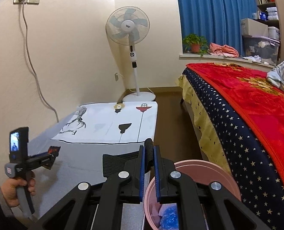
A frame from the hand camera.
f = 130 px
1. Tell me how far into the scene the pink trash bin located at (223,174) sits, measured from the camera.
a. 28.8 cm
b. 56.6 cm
a.
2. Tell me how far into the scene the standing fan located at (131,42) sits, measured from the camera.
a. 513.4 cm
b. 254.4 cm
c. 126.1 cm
c.
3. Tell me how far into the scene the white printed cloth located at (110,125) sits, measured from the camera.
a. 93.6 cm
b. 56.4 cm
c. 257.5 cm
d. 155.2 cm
b.
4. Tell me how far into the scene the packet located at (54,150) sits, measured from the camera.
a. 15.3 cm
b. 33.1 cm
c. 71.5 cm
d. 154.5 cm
b.
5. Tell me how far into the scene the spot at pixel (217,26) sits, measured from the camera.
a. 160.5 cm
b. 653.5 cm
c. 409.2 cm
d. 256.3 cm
a.
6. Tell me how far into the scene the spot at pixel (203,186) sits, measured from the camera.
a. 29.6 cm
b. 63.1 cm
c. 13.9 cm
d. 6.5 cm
d.
